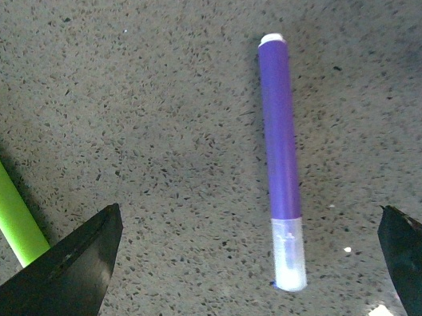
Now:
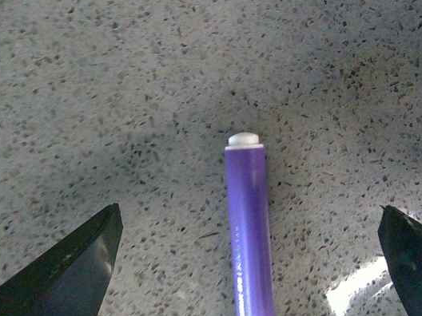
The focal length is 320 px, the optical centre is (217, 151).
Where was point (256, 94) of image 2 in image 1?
[281, 11]
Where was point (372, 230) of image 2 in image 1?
[377, 112]
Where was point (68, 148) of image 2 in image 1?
[145, 52]
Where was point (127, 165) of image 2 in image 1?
[187, 63]
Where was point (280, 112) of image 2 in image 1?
[300, 24]
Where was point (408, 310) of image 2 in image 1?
on the gripper
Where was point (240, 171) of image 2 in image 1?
[270, 58]
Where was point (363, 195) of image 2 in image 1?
[368, 85]
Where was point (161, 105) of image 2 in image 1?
[211, 21]
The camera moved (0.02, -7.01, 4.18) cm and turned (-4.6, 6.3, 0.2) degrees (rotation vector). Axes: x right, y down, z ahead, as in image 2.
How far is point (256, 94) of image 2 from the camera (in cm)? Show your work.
In image 1: (281, 11)
Lens distortion: small
Without the rotation = (281, 11) rotated by (4.6, -6.3, -0.2) degrees = (246, -18)
Parallax in y = -18 − 94 = -112 px
Pixels from centre = -18 − 151 = -169 px
Depth = (focal length × move down − pixels from centre × move ahead) / parallax = (320 × (-7.01) − (-169) × 4.18) / (-112) = (-2243.2 − (-706.42)) / (-112) = -1536.78 / (-112) = 13.7 cm
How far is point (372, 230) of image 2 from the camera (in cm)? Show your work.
In image 1: (377, 112)
Lens distortion: small
Without the rotation = (377, 112) rotated by (4.6, -6.3, -0.2) degrees = (337, 88)
Parallax in y = 88 − 230 = -142 px
Pixels from centre = 88 − 151 = -63 px
Depth = (focal length × move down − pixels from centre × move ahead) / parallax = (320 × (-7.01) − (-63) × 4.18) / (-142) = (-2243.2 − (-263.34)) / (-142) = -1979.86 / (-142) = 13.9 cm
